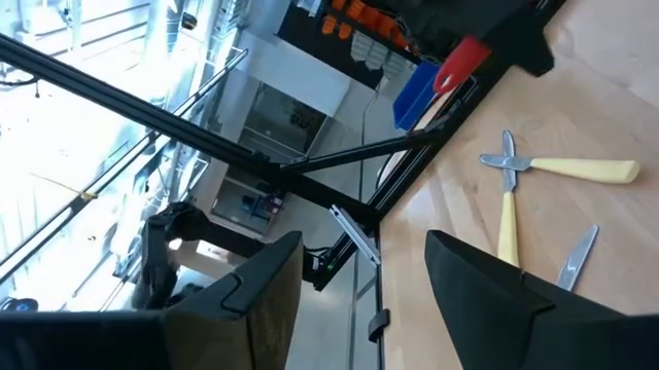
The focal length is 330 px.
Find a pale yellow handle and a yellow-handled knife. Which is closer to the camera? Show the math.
Pale yellow handle: at (602, 171), depth ≈ 29.2 cm
Yellow-handled knife: at (509, 221), depth ≈ 36.7 cm
Depths: 29.2 < 36.7
Closer: pale yellow handle
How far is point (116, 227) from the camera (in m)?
4.519
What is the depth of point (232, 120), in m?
5.012
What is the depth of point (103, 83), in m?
0.600
